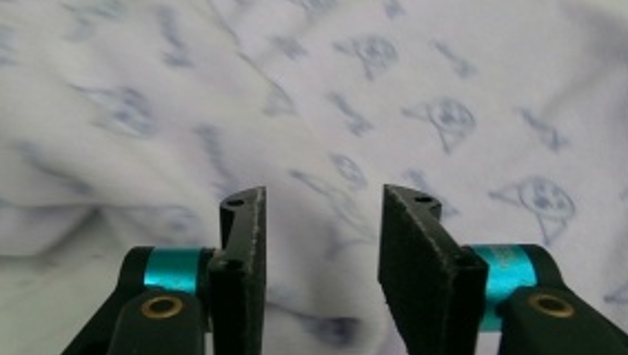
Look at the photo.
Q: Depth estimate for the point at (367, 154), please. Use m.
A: approx. 0.203 metres
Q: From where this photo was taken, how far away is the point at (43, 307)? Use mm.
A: approx. 161 millimetres
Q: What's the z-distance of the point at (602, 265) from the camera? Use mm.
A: approx. 179 millimetres
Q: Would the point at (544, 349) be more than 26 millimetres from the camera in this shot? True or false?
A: true
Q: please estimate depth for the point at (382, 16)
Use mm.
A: approx. 253 millimetres
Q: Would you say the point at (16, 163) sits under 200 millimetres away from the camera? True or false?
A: true
